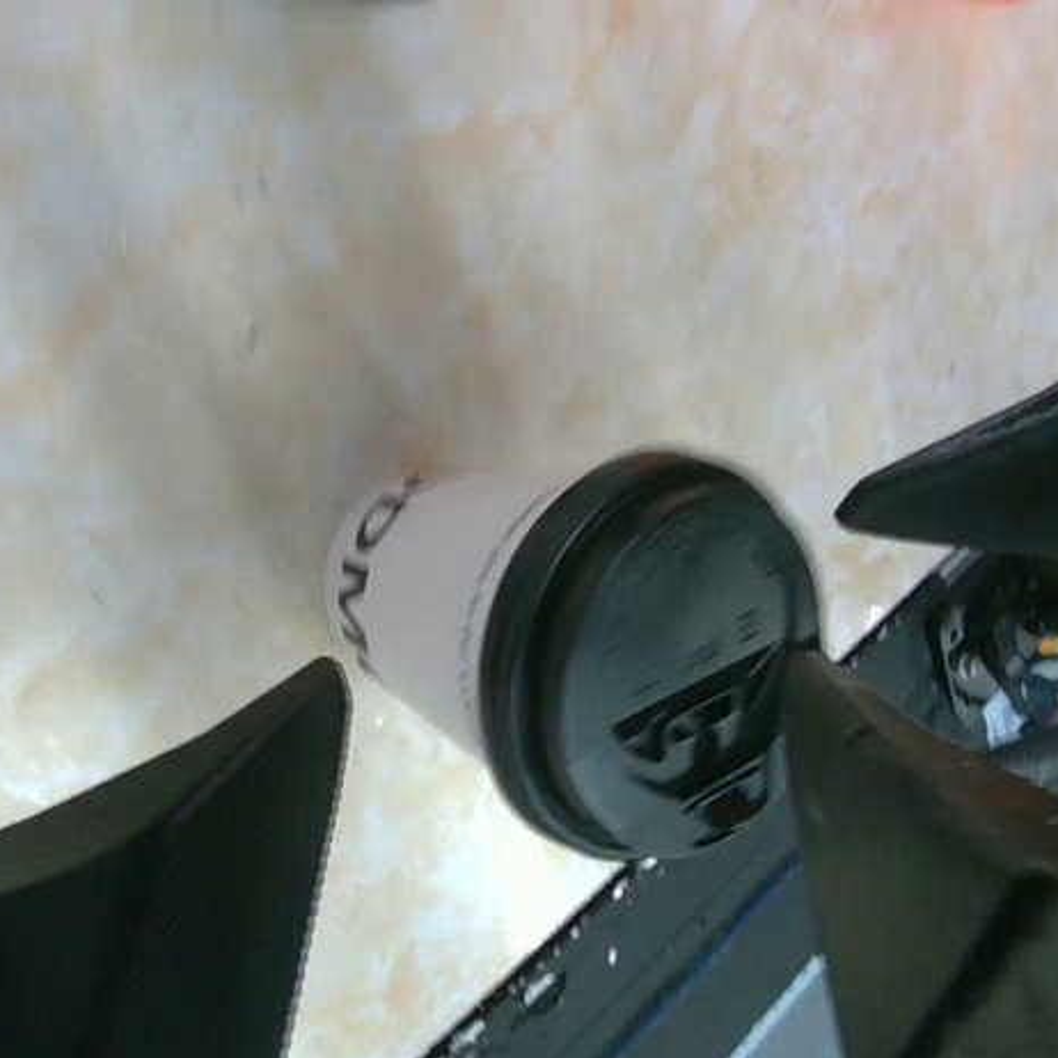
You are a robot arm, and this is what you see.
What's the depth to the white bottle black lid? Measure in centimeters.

It's 19.3 centimeters away.

